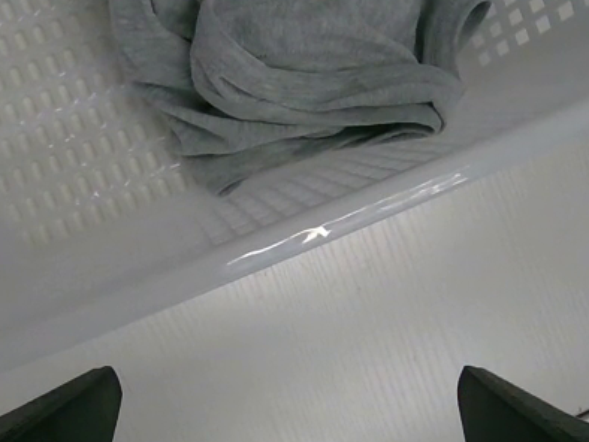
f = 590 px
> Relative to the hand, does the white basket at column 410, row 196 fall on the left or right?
Right, that's it.
